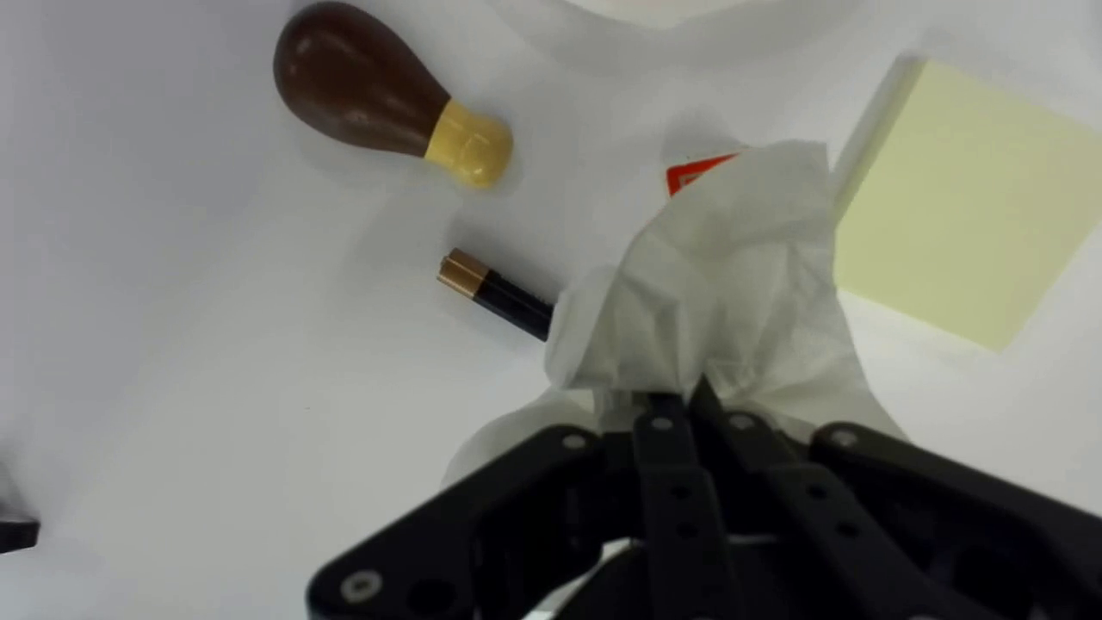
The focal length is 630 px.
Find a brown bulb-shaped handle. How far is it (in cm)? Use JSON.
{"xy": [366, 81], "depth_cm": 20.6}
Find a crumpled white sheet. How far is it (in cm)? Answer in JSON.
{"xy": [740, 293], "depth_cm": 14.9}
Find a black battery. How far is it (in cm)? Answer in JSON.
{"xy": [509, 296], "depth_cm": 23.3}
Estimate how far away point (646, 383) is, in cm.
14.5
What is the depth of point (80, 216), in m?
0.248
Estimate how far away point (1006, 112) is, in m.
0.204
